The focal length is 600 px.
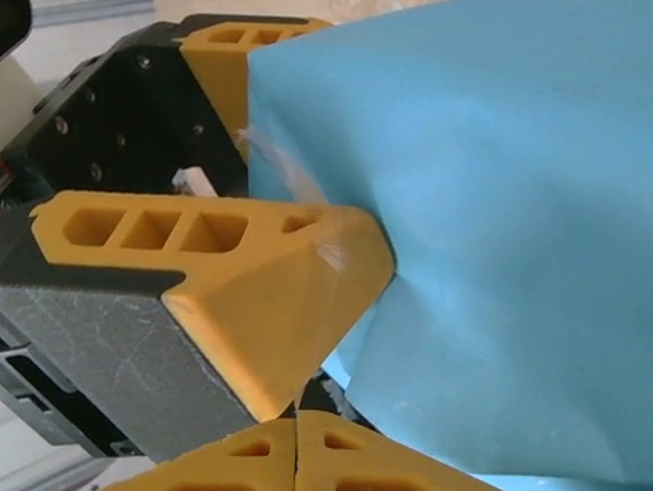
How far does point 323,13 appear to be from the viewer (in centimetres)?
34.6

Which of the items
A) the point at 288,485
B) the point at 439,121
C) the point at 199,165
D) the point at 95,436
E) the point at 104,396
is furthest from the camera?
the point at 199,165

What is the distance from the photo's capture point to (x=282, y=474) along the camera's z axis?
0.07 meters

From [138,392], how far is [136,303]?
0.02 m

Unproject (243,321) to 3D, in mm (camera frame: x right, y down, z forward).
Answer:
(-13, 12, 97)

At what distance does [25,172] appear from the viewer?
13.7cm

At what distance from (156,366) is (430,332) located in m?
0.05

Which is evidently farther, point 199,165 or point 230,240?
point 199,165

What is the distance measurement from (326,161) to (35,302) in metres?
0.06

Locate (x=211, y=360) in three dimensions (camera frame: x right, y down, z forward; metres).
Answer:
(-0.019, 0.019, 0.099)

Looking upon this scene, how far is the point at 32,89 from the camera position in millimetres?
158

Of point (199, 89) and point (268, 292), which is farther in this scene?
point (199, 89)

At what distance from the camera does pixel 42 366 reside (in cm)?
11.9

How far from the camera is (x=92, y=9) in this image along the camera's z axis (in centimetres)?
56.5

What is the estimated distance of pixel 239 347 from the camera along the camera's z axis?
0.10 m

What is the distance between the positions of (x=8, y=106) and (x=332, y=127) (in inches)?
3.68

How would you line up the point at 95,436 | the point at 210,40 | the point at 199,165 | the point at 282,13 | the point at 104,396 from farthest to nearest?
1. the point at 282,13
2. the point at 199,165
3. the point at 210,40
4. the point at 95,436
5. the point at 104,396

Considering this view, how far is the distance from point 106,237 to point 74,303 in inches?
0.78

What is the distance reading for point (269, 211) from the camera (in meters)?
0.11

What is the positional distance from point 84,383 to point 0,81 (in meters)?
0.09

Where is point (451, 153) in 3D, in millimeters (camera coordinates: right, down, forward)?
(19, -14, 91)

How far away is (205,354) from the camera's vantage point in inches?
3.87
